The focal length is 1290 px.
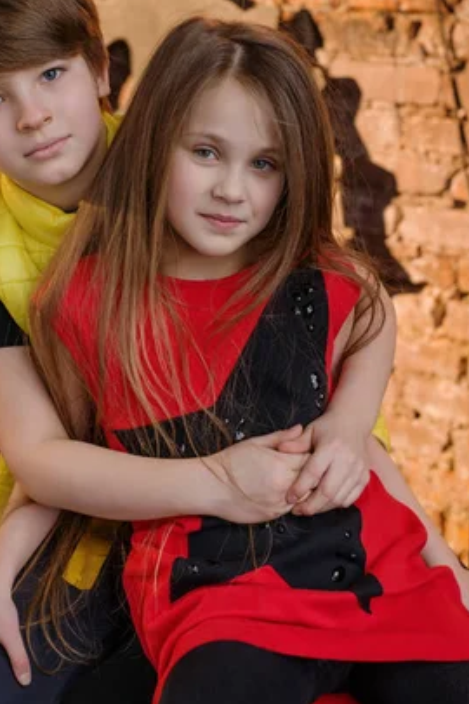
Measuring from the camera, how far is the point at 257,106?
1491 mm

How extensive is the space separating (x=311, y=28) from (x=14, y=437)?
4.92 ft

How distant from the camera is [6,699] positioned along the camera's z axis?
1.50 metres

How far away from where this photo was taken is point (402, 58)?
105 inches

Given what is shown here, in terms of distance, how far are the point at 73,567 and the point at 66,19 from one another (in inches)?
27.4

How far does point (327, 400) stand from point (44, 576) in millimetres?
421

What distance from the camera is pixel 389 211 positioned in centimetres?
276

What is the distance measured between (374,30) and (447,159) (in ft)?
1.03

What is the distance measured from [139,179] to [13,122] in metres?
0.19

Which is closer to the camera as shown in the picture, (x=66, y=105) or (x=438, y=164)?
(x=66, y=105)

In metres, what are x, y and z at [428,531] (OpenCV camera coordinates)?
(0.25, 0.23, 1.69)

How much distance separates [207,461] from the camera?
1484 mm

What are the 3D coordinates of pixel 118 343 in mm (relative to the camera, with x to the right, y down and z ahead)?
(-136, -10, 1519)

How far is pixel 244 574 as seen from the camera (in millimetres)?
1456

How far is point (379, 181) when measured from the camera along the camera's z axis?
9.03ft

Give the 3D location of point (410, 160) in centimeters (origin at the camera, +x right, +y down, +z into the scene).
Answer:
(37, -40, 270)

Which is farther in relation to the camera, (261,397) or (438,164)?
(438,164)

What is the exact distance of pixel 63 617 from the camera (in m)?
1.60

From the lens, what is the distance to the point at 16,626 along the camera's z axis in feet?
5.07

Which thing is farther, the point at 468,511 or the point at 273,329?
the point at 468,511

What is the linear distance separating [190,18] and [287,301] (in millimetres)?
363
